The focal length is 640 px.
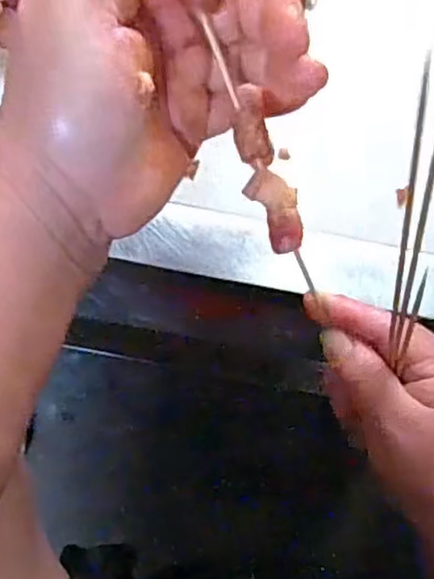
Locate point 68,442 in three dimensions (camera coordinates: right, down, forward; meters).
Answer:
(-0.197, 0.207, 0.849)

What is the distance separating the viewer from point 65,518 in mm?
826

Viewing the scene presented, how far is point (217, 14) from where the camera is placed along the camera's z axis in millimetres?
280

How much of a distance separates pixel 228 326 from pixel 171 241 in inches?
13.99

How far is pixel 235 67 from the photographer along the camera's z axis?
296 mm

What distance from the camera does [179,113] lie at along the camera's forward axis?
0.971ft

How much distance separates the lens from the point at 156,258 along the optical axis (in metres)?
0.366

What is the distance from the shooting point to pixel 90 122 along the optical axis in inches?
9.61

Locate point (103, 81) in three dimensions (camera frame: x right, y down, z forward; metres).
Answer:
(-0.037, -0.066, 0.242)

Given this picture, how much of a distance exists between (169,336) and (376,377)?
47.6 cm

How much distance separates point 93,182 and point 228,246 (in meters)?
0.125

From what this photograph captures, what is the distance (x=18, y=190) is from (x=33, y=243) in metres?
0.018

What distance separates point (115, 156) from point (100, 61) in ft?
0.101

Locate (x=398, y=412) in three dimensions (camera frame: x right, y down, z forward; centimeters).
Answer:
(8.7, 5.8, 29.5)

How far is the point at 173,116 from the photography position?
294 millimetres

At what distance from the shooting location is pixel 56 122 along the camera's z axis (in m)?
0.242

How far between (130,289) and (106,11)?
527 mm

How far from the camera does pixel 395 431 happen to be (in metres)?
0.293
